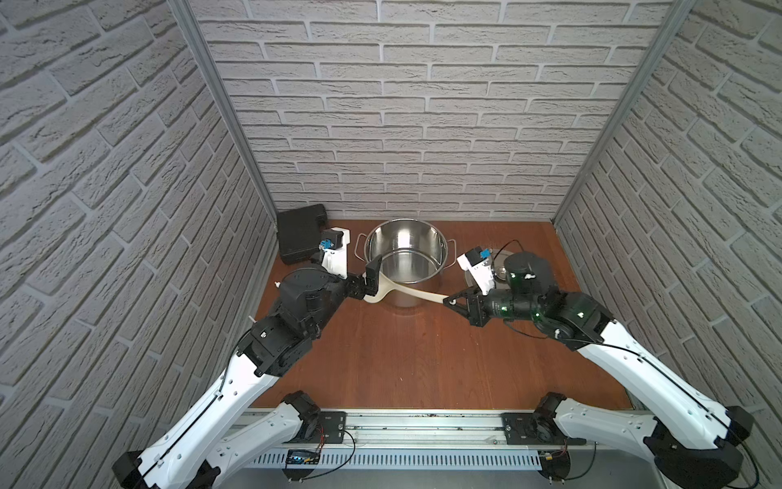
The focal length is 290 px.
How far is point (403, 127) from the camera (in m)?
0.965
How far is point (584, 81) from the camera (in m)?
0.858
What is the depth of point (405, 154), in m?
1.044
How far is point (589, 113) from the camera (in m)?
0.918
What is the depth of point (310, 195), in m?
1.188
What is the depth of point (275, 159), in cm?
105.7
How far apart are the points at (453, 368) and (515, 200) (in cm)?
71.7
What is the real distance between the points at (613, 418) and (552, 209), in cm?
86.8
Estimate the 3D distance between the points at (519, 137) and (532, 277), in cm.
68.4
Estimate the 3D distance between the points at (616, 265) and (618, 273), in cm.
2.8
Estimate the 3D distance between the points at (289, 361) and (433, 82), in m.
0.807
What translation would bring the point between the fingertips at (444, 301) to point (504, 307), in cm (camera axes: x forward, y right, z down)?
-10.4, 9.4, -0.8
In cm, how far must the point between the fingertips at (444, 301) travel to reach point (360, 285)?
20.1
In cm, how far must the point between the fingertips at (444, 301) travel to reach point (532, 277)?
22.0
